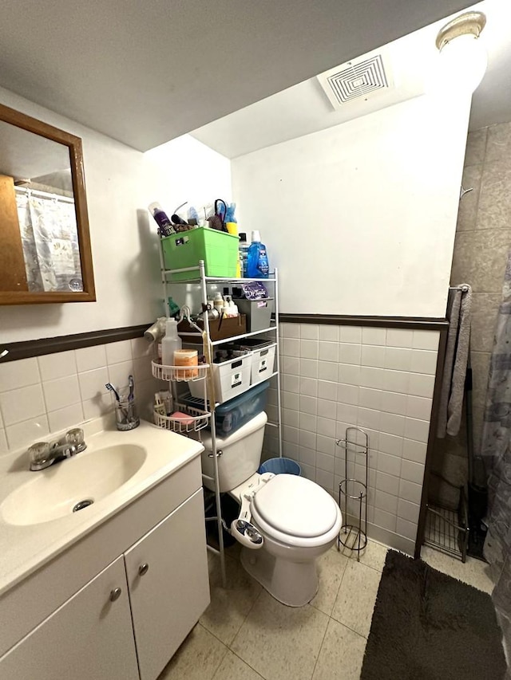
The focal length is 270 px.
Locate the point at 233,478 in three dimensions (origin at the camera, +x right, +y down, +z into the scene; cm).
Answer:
(-11, 68, 132)

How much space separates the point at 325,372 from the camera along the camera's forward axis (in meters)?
1.50

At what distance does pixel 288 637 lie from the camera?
1081mm

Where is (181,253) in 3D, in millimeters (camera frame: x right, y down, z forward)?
(-310, -362, 1137)

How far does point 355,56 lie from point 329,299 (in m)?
0.92

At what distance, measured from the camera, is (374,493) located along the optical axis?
144 centimetres

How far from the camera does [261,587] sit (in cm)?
127

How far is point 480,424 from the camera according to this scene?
58.1 inches

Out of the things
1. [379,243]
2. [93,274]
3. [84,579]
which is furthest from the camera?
[379,243]

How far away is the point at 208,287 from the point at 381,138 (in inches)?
42.2

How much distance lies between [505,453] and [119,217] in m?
2.05

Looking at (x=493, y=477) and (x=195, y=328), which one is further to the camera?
(x=493, y=477)

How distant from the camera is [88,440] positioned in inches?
40.6

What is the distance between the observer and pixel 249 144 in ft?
4.88

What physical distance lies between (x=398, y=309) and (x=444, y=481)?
44.4 inches

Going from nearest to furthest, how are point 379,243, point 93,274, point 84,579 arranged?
point 84,579
point 93,274
point 379,243

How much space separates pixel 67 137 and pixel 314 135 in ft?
3.63

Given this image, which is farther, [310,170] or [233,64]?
[310,170]

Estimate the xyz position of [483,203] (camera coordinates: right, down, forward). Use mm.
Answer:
(1135, -680, 1349)

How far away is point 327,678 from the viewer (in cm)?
96

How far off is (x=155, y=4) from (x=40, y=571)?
1.21 metres

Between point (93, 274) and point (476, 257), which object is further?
point (476, 257)

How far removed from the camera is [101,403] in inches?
43.3
